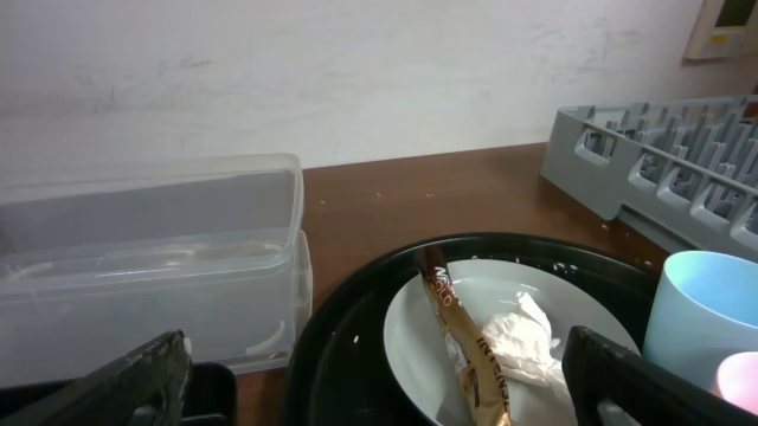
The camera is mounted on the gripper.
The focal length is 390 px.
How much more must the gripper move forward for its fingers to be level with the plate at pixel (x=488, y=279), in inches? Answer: 9 in
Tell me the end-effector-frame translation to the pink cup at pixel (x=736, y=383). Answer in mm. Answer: 179 mm right, 88 mm down and 63 mm forward
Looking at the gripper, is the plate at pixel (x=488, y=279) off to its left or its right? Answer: Right
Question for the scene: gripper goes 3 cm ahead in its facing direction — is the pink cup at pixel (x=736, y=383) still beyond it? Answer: Yes
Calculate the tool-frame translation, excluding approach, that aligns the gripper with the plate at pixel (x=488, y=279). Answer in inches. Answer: 4 in right and 6 in down
